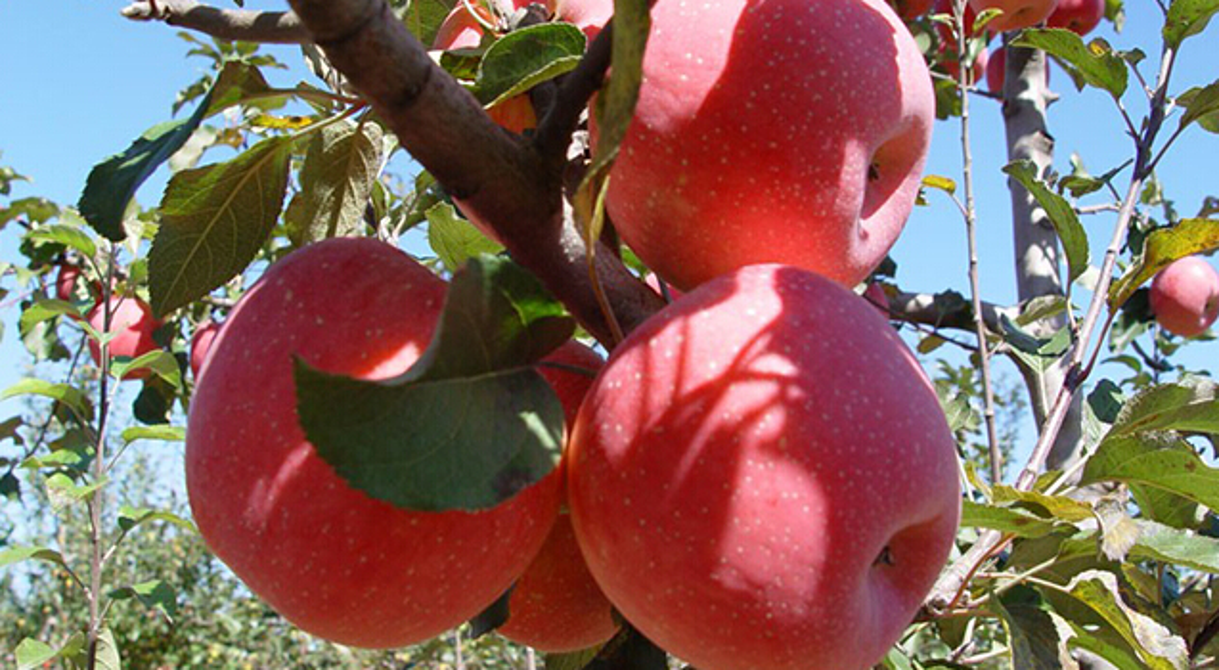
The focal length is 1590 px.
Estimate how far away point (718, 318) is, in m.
0.327
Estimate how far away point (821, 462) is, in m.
0.309
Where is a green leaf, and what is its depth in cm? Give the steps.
Pixel: (450, 401)
Opposite edges: (347, 479), (567, 316)
Span in pixels = √((567 - 347)² + (479 - 316)²) = 274 px
Real span ≈ 5.2 cm
Distance = focal length × real span / span in pixels = 1590 × 5.2 / 274 = 30.2 cm
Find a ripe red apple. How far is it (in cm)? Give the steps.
Pixel: (305, 496)
Opposite edges: (270, 270), (408, 642)
Span in pixels = √((408 - 270)² + (642 - 270)²) = 397 px
Real span ≈ 8.1 cm
Distance = focal length × real span / span in pixels = 1590 × 8.1 / 397 = 32.4 cm
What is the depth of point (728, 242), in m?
0.361
